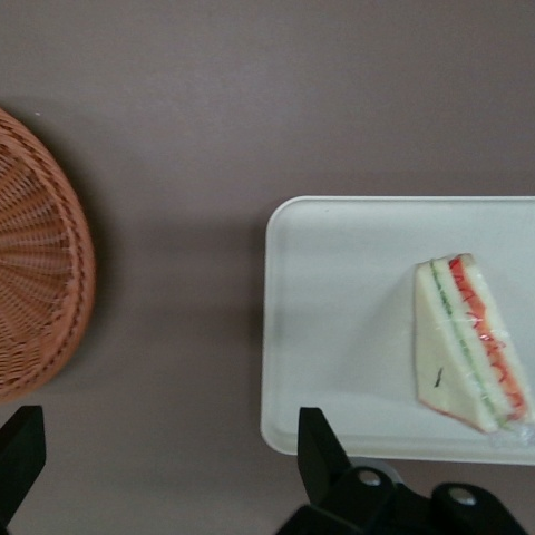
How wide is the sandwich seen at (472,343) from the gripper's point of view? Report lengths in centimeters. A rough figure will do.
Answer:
About 8 cm across.
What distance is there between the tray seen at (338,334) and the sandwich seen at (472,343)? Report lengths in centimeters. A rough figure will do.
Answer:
About 11 cm apart.
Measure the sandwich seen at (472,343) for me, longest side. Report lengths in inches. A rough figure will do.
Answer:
About 6 in, I think.
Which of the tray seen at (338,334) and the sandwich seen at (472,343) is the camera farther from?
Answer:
It's the tray.
